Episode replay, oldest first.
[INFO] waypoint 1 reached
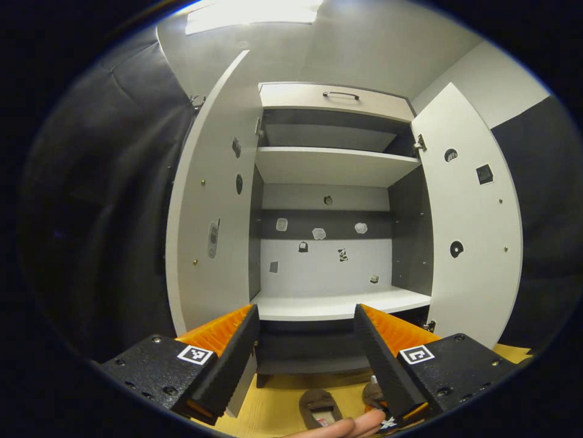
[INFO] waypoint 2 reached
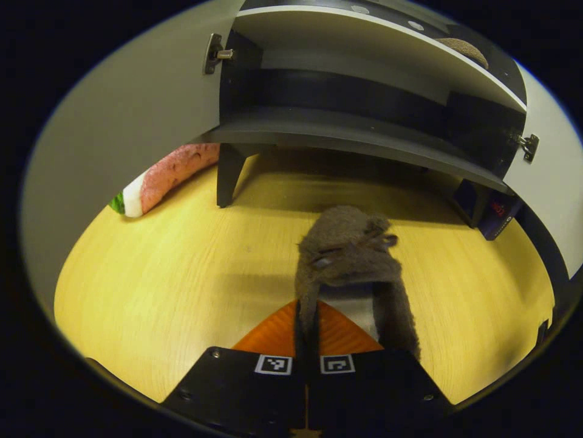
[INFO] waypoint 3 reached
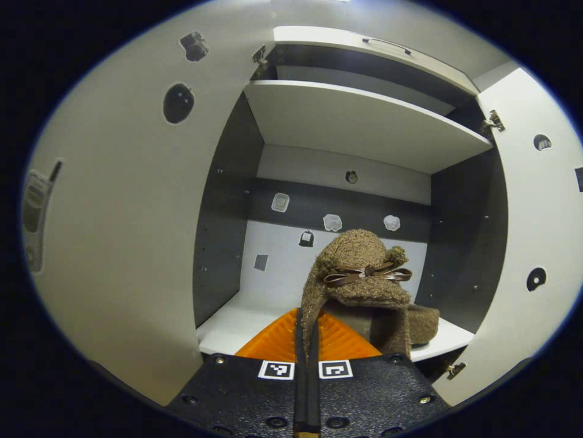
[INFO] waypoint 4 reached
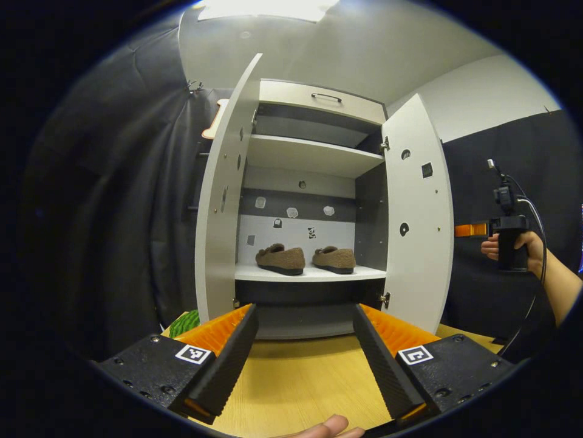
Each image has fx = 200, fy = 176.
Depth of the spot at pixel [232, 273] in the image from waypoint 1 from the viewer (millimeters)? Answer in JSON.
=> {"value_mm": 294}
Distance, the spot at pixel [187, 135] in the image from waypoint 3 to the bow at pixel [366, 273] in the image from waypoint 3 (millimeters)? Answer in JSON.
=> {"value_mm": 195}
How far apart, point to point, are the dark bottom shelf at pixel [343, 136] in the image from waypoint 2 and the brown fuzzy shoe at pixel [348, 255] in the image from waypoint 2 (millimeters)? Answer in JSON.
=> {"value_mm": 136}
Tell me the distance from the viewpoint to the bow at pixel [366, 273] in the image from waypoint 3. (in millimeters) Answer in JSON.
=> {"value_mm": 128}
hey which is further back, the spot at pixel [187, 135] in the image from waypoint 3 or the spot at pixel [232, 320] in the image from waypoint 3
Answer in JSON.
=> {"value": "spot at pixel [232, 320] in the image from waypoint 3"}
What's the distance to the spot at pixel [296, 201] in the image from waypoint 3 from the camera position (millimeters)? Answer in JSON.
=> {"value_mm": 477}
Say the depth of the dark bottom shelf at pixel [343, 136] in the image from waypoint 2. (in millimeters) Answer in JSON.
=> {"value_mm": 180}
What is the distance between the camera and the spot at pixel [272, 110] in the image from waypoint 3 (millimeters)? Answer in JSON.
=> {"value_mm": 326}
